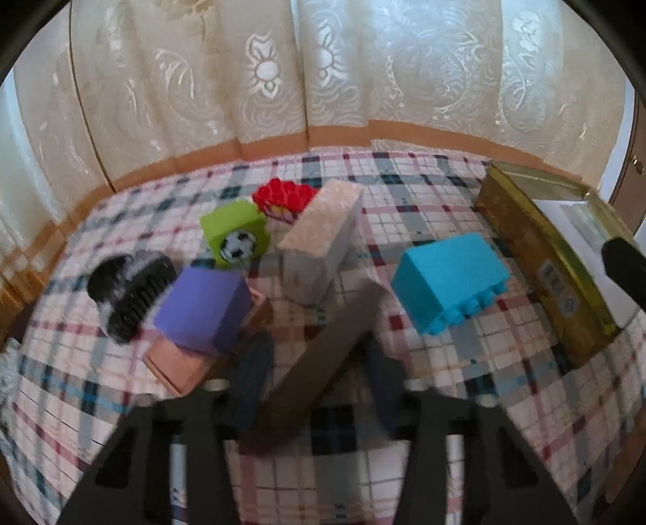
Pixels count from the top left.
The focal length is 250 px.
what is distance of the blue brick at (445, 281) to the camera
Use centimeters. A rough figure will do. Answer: I'd estimate 11 cm.
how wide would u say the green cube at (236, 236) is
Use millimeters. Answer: 40 mm, roughly.
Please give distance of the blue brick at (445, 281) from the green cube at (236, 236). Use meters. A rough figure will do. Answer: It comes to 0.13 m.
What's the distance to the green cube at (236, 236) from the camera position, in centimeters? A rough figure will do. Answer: About 15 cm.
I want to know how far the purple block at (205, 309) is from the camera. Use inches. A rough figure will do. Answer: Somewhere near 4 in.
